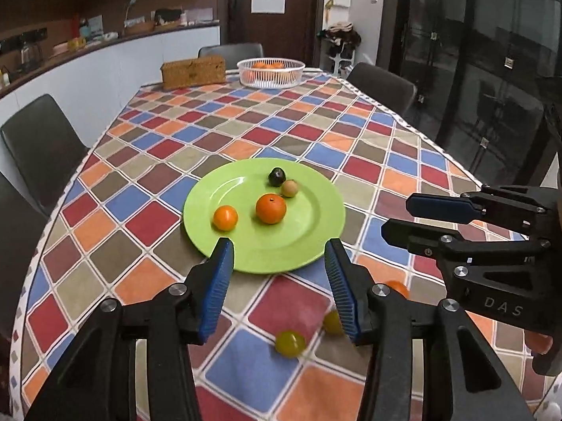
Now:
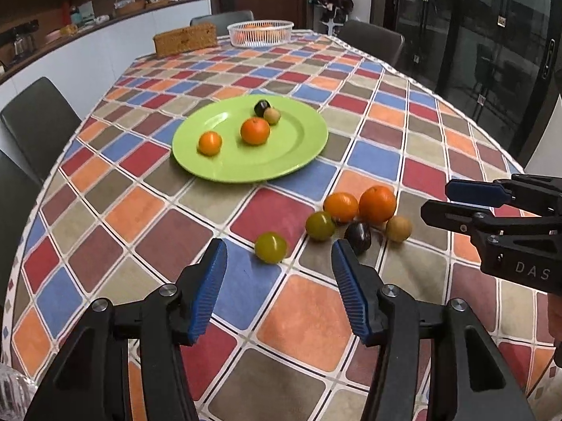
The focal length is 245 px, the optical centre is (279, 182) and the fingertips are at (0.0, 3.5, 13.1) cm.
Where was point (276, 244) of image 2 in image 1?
[296, 343]
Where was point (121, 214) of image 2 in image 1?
[131, 289]
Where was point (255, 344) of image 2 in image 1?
out of view
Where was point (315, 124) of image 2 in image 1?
[331, 201]
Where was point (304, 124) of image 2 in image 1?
[320, 201]
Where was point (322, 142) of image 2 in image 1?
[339, 226]
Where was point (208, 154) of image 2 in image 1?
[223, 230]
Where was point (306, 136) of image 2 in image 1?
[322, 216]
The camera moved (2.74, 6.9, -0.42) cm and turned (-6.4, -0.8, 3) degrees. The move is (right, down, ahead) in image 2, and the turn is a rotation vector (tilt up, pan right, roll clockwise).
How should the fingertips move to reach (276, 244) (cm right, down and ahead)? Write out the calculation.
In image 1: (296, 343)
Lens distortion: too large to triangulate
Depth ~ 20.3 cm
Right of the camera = (x - centre x) * depth / focal length = (276 - 279) * 20.3 / 245 = -0.2 cm
Down from the camera = (y - centre y) * depth / focal length = (244 - 182) * 20.3 / 245 = 5.1 cm
Offset = (right, down, depth) - fingertips = (-0.2, 5.1, 20.3) - (0.0, 3.5, 13.1) = (-0.2, 1.6, 7.2) cm
Between the fingers? no
